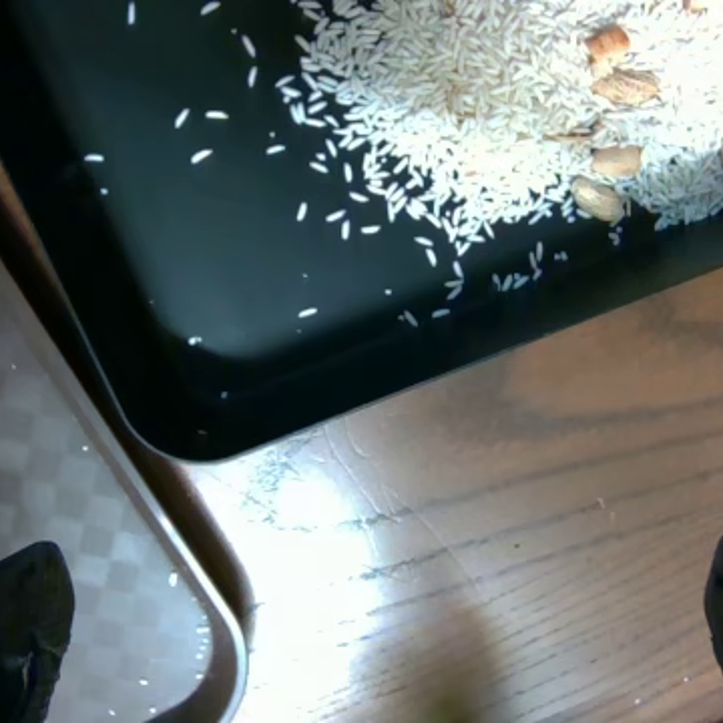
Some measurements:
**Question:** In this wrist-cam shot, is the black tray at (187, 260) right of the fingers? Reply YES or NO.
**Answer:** NO

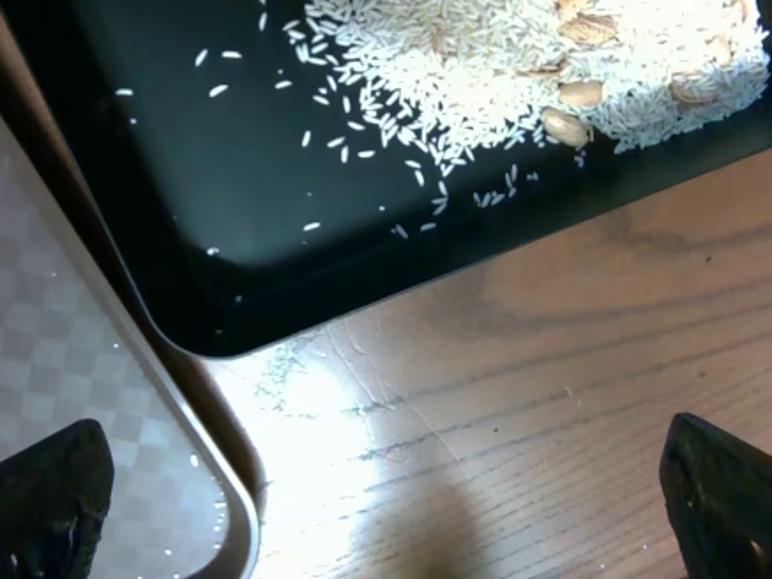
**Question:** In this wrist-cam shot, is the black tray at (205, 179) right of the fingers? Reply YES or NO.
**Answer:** NO

